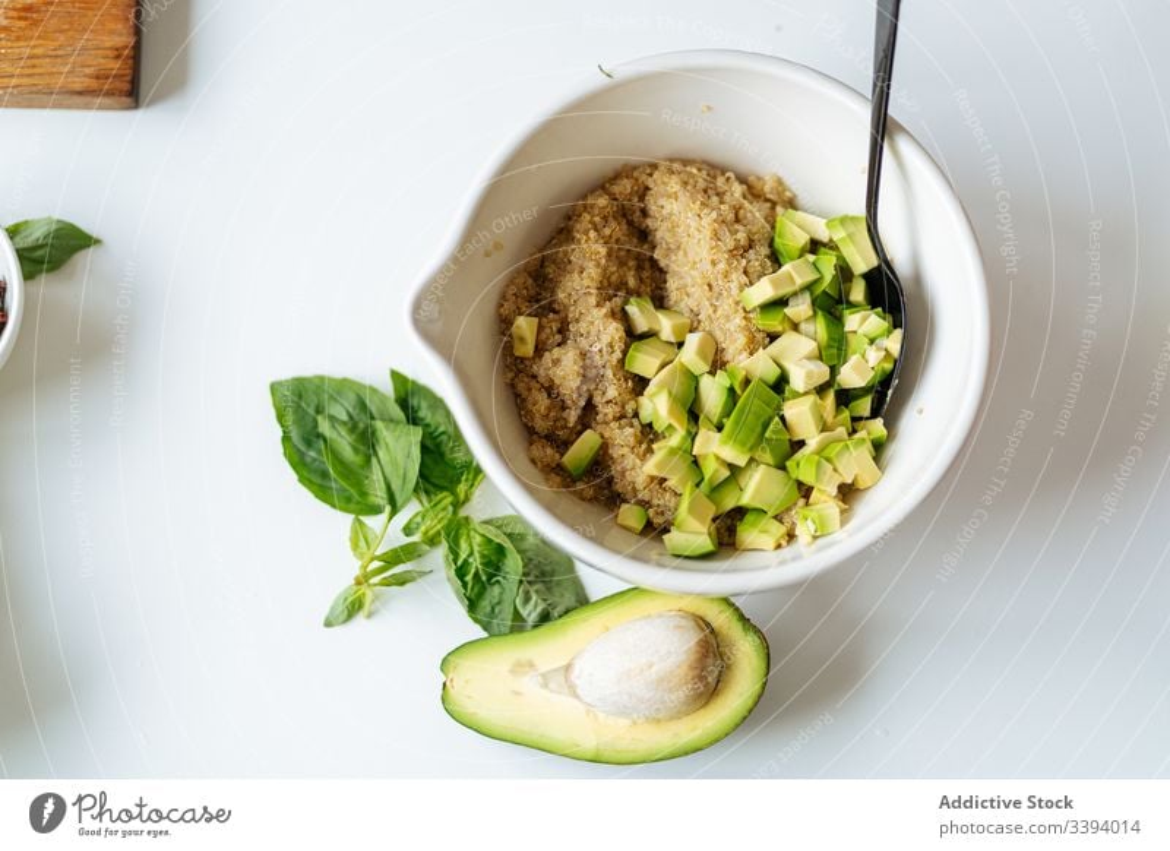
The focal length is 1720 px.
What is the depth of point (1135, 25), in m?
0.676
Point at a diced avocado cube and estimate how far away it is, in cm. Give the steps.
Location: (748, 423)
Edge pixels: (727, 461), (767, 385)
Apparent span = sqrt((767 - 727)**2 + (461 - 385)**2) = 86 px
Physical span ~ 2.9 cm
Depth = focal length * physical span / apparent span = 1720 * 2.9 / 86 = 58.0 cm
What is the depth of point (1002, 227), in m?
0.662
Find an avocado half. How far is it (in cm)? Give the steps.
Location: (579, 728)
Edge pixels: (445, 696), (767, 670)
Apparent span = sqrt((767 - 445)**2 + (696 - 670)**2) = 323 px
Physical span ~ 11.6 cm
Depth = focal length * physical span / apparent span = 1720 * 11.6 / 323 = 61.8 cm
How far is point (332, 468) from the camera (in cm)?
64.0
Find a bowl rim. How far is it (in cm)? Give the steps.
Location: (692, 572)
Edge pixels: (670, 54), (731, 594)
Apparent span = sqrt((731 - 670)**2 + (594 - 54)**2) = 543 px
Physical span ~ 17.8 cm
Depth = focal length * physical span / apparent span = 1720 * 17.8 / 543 = 56.4 cm
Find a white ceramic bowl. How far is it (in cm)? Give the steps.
Location: (743, 144)
Edge pixels: (436, 266), (984, 306)
Apparent span = sqrt((984 - 436)**2 + (306 - 266)**2) = 549 px
Physical span ~ 18.8 cm
Depth = focal length * physical span / apparent span = 1720 * 18.8 / 549 = 58.9 cm
